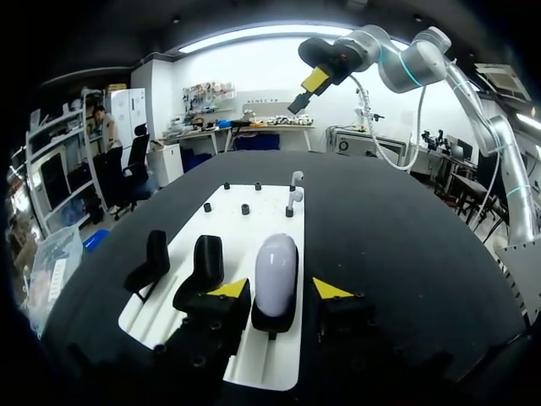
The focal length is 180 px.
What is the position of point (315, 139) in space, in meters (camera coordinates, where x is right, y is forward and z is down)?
(0.536, 2.726, -1.197)

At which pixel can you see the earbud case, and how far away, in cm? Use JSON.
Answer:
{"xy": [275, 269], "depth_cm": 9.6}

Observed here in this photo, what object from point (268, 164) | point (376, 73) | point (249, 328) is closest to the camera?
point (249, 328)

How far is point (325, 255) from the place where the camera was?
18.8 cm

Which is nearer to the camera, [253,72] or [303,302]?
[303,302]

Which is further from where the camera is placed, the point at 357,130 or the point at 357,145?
the point at 357,145

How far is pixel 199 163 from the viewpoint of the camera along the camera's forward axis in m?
2.581

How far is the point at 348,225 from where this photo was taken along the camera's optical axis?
0.773ft

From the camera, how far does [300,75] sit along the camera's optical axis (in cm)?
227.1

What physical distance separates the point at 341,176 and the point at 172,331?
42.7 centimetres

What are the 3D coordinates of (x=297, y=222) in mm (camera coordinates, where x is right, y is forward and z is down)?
(18, 227, 13)

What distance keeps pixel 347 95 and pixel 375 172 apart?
2671 mm

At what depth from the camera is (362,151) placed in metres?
2.694

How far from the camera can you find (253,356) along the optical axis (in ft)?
0.297

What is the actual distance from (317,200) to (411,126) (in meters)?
3.246

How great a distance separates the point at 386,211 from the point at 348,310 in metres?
0.252

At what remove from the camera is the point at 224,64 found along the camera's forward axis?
225.3 centimetres

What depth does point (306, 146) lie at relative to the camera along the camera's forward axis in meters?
2.771
